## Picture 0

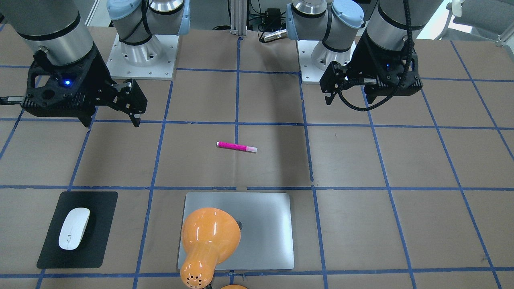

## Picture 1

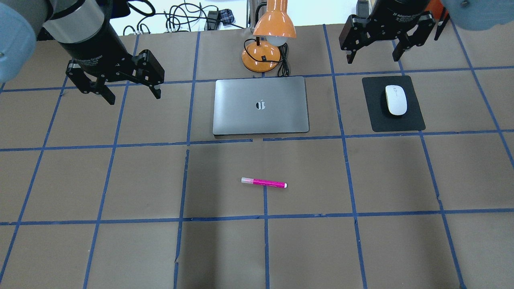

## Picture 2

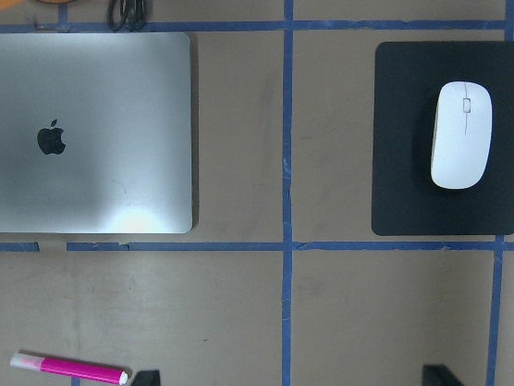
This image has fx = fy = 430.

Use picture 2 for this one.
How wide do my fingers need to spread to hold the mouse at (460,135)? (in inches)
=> 2.4 in.
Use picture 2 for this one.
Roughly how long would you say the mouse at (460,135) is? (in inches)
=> 4.4 in.
